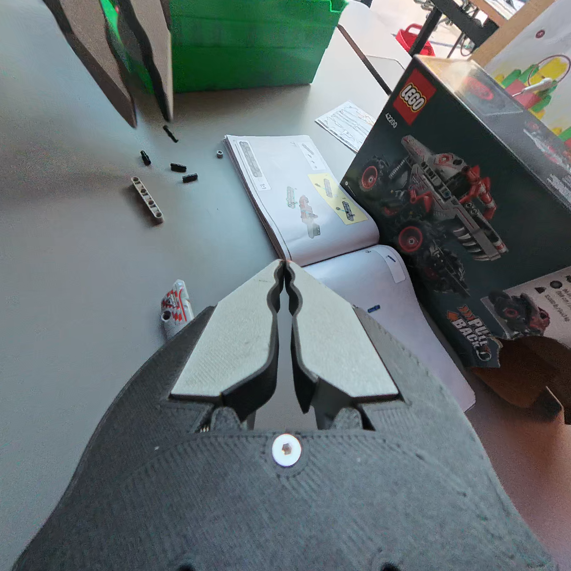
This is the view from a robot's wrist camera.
- point (532, 479)-point (353, 64) closer to camera: Point (532, 479).
- point (321, 38) → point (483, 300) length: 41.2 centimetres.
- estimated depth of point (122, 362): 17.9 centimetres.
